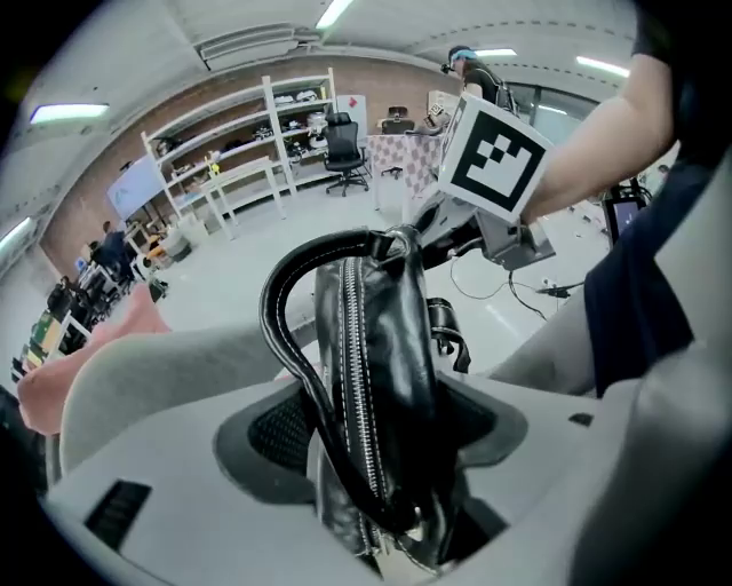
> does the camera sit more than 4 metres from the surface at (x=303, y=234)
nope
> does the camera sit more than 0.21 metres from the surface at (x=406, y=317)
nope
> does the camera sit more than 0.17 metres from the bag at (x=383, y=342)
nope
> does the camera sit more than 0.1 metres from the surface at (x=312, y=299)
yep
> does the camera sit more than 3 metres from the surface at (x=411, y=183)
nope
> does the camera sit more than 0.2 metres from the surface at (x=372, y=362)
nope
